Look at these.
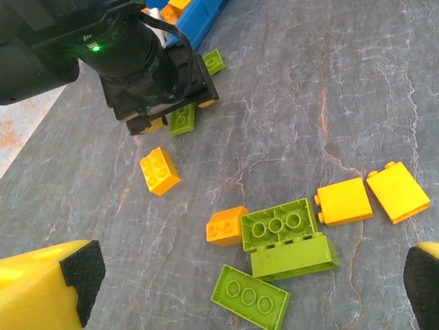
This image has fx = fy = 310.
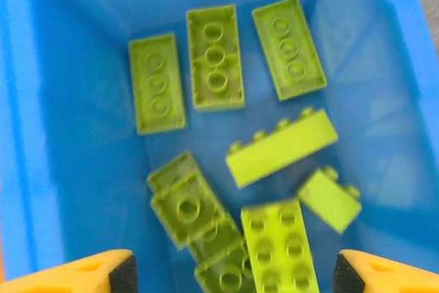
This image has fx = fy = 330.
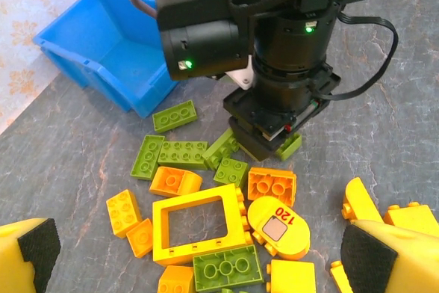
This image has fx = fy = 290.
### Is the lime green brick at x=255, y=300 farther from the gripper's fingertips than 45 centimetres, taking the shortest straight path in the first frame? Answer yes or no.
no

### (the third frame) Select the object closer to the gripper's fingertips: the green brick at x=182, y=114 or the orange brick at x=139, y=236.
orange brick

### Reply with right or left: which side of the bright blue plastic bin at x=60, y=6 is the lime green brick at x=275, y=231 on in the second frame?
right

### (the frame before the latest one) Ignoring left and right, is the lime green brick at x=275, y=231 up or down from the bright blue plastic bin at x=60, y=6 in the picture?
down

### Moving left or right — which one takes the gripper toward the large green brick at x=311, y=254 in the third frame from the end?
right

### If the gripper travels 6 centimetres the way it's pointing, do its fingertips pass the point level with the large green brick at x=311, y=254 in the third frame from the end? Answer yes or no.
no

